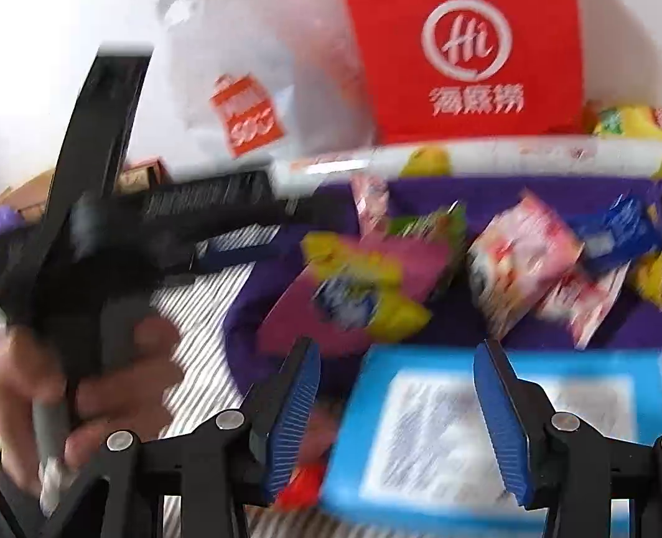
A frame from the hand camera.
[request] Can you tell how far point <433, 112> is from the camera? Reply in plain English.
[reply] The distance from the camera to point <433, 112> is 0.369 m.
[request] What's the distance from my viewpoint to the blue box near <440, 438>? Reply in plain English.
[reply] From the lens, the blue box near <440, 438> is about 0.148 m away.
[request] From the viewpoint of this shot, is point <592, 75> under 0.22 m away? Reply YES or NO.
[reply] NO.
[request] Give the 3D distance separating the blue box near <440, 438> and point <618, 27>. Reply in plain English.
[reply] The distance from the blue box near <440, 438> to point <618, 27> is 0.475 m.
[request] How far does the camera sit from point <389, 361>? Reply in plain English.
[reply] Point <389, 361> is at a depth of 0.188 m.
